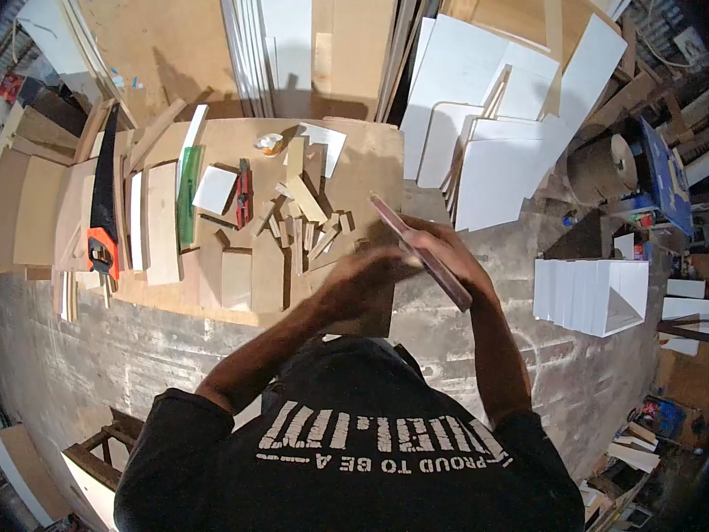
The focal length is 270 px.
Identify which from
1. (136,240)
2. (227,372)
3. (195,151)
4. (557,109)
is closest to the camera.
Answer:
(227,372)

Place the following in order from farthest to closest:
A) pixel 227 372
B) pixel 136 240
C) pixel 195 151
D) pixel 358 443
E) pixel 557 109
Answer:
pixel 557 109 → pixel 195 151 → pixel 136 240 → pixel 227 372 → pixel 358 443

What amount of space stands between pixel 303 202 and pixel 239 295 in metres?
0.27

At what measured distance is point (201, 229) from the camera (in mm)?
597

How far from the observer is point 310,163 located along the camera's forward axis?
2.002 ft

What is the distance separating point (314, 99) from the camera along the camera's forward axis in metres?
1.08

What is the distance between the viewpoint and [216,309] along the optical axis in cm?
59.7

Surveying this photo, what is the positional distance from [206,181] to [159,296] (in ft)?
1.10

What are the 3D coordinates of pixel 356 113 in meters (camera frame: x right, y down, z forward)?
(0.013, -0.698, 1.111)

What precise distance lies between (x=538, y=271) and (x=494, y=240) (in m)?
0.37

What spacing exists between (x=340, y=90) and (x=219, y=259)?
2.958ft

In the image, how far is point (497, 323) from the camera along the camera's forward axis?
344 millimetres

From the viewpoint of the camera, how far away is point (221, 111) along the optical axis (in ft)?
3.51

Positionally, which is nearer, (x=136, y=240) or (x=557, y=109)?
(x=136, y=240)

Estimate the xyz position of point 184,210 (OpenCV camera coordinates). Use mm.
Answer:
(-432, -140, 586)

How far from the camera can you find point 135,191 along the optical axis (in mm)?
531

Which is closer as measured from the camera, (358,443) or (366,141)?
(358,443)

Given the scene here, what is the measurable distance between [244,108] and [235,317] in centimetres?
104.3

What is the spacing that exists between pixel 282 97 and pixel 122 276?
1041 millimetres

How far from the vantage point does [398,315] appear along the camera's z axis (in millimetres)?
1480

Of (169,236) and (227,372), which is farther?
(169,236)

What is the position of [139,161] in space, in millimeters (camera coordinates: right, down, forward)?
(-616, -298, 558)

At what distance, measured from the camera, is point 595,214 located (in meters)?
1.53
